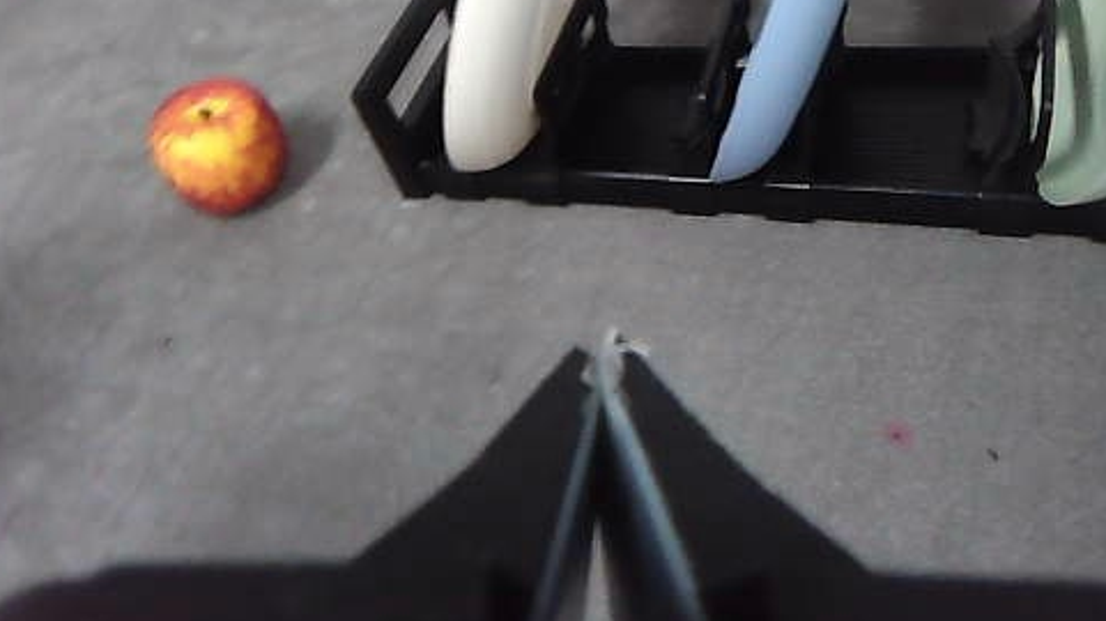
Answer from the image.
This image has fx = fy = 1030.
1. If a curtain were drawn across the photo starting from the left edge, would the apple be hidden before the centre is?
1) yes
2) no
1
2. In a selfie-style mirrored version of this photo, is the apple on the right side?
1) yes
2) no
1
